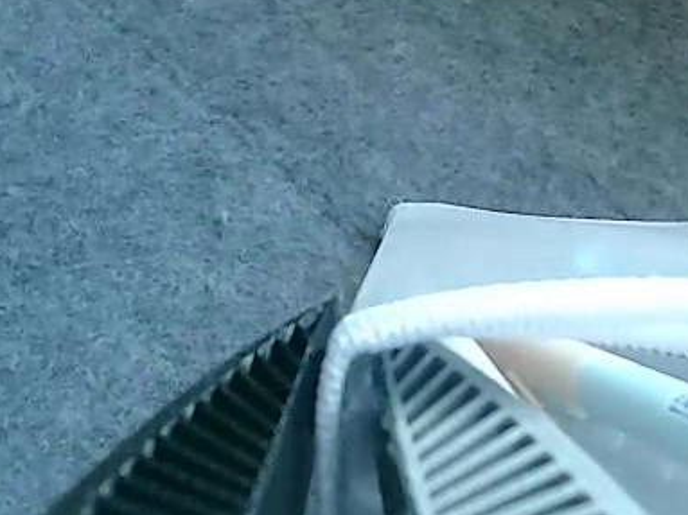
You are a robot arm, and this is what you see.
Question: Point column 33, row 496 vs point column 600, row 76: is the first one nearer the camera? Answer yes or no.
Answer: yes

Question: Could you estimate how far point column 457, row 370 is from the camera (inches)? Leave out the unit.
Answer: 4.5

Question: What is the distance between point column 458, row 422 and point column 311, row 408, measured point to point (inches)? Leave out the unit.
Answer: 1.0

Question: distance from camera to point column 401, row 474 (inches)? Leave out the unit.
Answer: 3.9

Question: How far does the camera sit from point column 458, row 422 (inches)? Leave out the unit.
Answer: 4.1

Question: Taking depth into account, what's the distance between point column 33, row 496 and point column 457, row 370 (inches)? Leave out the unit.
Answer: 7.3

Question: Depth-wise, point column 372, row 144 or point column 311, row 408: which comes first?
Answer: point column 311, row 408

